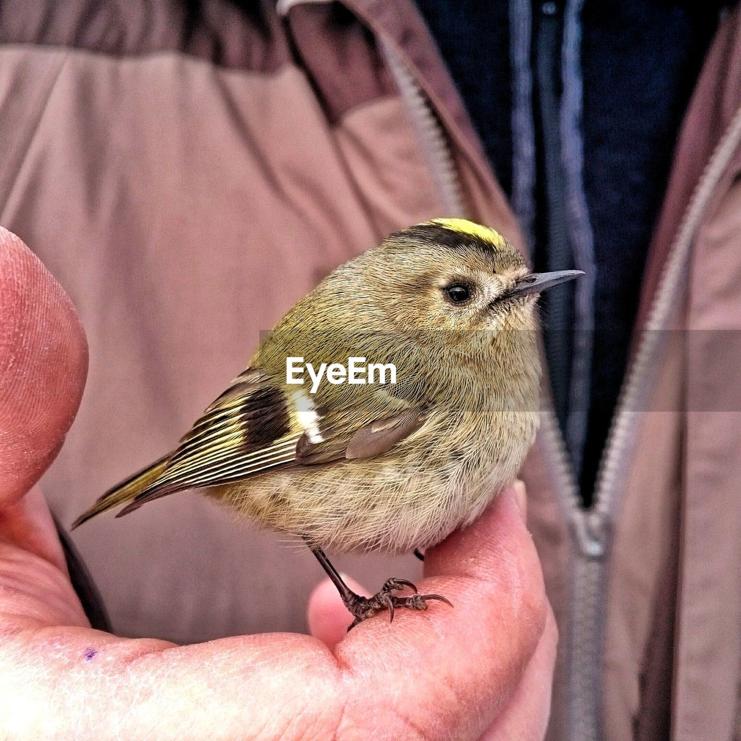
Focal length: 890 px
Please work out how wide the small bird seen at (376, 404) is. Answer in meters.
Somewhere near 0.042 m.
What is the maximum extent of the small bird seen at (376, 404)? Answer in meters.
About 0.085 m.
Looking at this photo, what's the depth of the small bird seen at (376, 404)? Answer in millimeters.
Roughly 130 mm.
